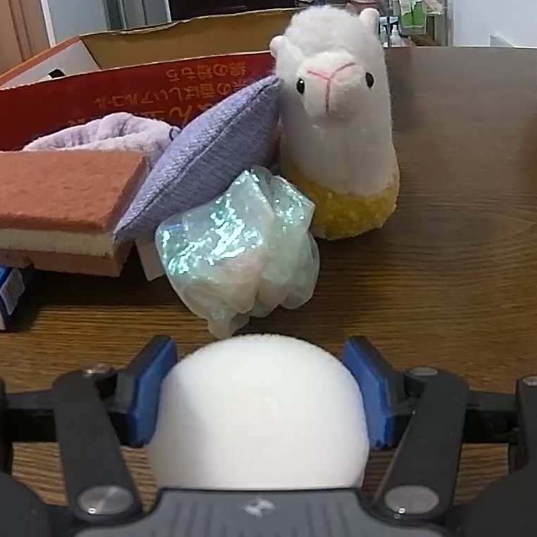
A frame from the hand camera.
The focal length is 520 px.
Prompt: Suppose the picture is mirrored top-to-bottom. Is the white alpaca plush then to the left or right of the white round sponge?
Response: right

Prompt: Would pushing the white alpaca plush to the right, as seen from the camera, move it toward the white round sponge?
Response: no

